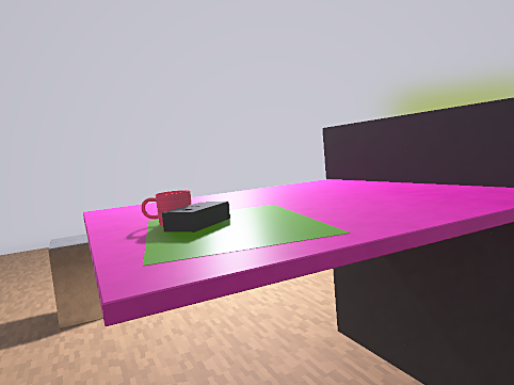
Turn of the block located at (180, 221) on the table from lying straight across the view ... 64 degrees
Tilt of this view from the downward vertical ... 84 degrees
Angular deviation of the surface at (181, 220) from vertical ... 0 degrees
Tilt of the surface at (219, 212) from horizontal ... 90 degrees
